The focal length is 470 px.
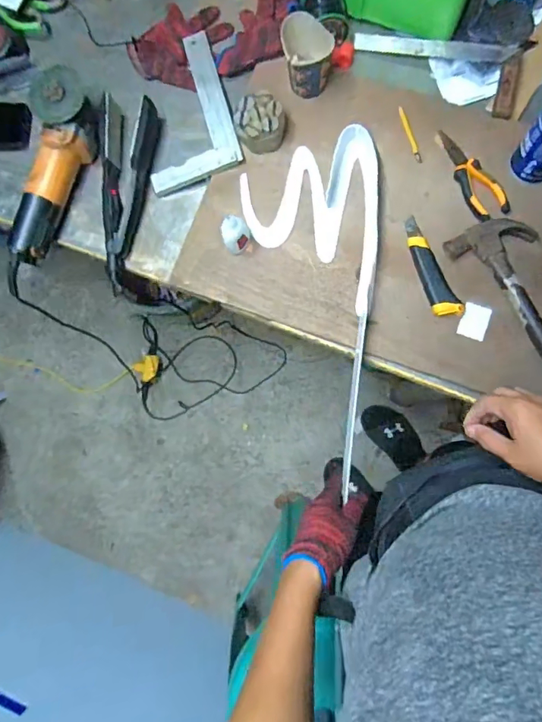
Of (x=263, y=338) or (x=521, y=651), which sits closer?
(x=521, y=651)

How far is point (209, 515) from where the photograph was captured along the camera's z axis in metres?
1.362

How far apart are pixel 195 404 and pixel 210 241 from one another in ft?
2.741

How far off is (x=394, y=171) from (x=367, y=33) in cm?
25.8

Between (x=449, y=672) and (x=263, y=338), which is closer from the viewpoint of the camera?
(x=449, y=672)

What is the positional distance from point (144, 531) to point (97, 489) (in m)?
0.190

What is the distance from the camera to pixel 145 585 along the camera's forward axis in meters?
1.447

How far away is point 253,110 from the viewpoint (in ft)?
2.309

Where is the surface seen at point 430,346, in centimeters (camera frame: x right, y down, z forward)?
(23.6, -2.2, 68.2)

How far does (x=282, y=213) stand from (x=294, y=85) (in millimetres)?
203

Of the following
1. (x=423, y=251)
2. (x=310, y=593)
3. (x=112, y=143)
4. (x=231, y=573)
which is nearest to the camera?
(x=310, y=593)

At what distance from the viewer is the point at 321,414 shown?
1.459 m

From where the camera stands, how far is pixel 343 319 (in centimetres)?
70.2

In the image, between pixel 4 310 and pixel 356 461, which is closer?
pixel 356 461

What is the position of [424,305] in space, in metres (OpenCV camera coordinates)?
(0.227, -0.082, 0.684)

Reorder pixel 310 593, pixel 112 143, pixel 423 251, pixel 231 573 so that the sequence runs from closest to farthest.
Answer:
1. pixel 310 593
2. pixel 423 251
3. pixel 112 143
4. pixel 231 573

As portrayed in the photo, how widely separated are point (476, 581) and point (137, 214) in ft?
2.245

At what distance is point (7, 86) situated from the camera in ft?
2.733

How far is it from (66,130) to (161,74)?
0.186 meters

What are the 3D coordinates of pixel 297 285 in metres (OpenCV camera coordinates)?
(0.042, -0.115, 0.710)

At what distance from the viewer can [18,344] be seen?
1.547m

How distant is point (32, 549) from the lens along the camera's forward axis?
1400 mm

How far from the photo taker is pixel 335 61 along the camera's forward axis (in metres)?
0.754
